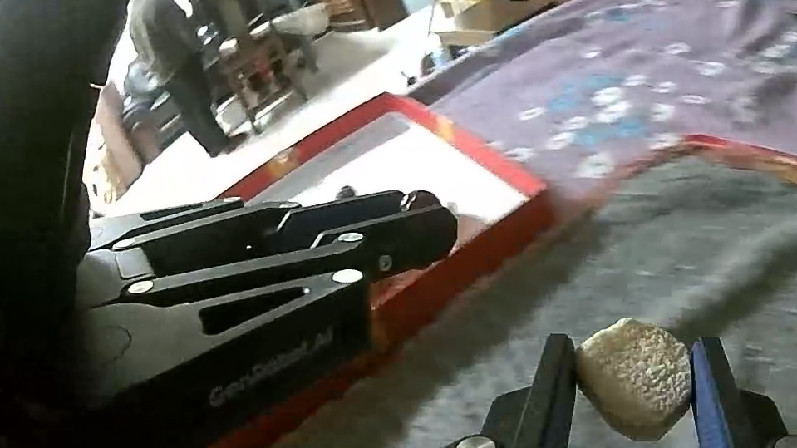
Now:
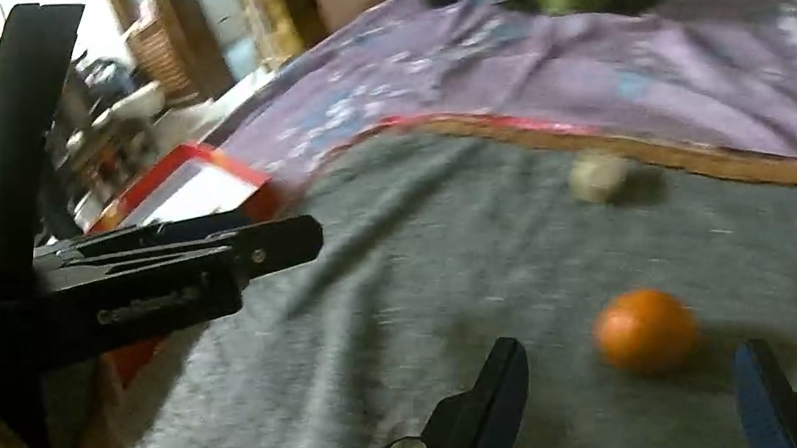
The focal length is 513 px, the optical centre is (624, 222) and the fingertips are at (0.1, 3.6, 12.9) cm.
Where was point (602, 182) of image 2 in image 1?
out of view
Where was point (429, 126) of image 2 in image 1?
[771, 167]
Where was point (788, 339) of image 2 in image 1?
out of view
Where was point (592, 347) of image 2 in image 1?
out of view
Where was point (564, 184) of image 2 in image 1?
out of view
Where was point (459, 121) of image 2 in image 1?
out of view
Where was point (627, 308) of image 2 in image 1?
out of view
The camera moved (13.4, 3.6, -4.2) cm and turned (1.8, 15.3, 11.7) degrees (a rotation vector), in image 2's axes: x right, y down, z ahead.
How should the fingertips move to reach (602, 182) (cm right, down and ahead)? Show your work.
Match in image 1: out of view, so can't triangulate
Estimated depth ≈ 25.3 cm
Right of the camera = (x - centre x) * depth / focal length = (602 - 624) * 25.3 / 513 = -1.1 cm
Down from the camera = (y - centre y) * depth / focal length = (182 - 222) * 25.3 / 513 = -2.0 cm
Offset = (right, down, depth) - fingertips = (-1.1, -2.0, 25.3) - (0.1, 3.6, 12.9) = (-1.2, -5.6, 12.4) cm
Between the fingers? no
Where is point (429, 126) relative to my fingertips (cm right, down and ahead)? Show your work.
Match in image 1: (771, 167)
Lens distortion: too large to triangulate
Estimated depth ≈ 33.1 cm
Right of the camera ≈ -13.4 cm
Down from the camera ≈ -6.6 cm
Offset = (right, down, depth) - fingertips = (-13.4, -6.6, 33.1) - (0.1, 3.6, 12.9) = (-13.5, -10.2, 20.2) cm
Between the fingers? no
